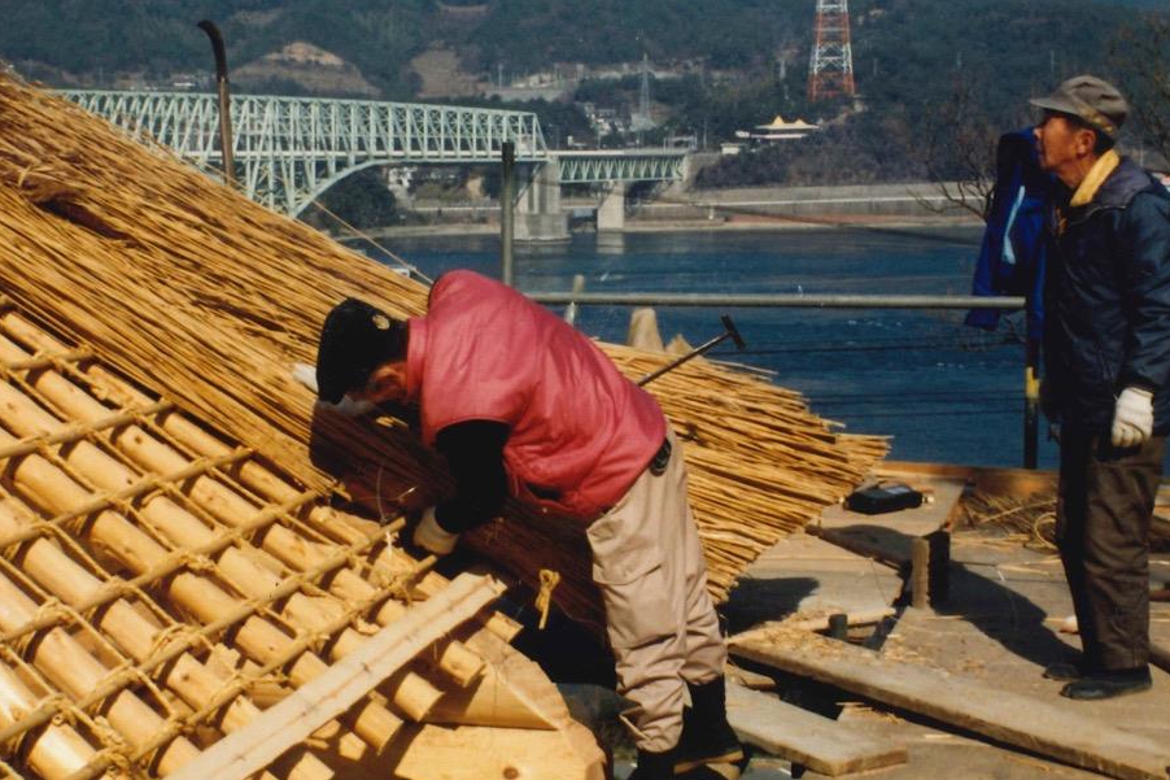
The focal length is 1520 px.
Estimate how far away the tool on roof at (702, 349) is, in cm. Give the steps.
Opposite edges: (636, 381), (745, 341)
Actual span ≈ 31.2 cm
Span in pixels = sqrt((745 - 636)^2 + (381 - 341)^2) = 116 px
Depth = focal length * actual span / span in pixels = 1520 * 31.2 / 116 = 408.8 cm
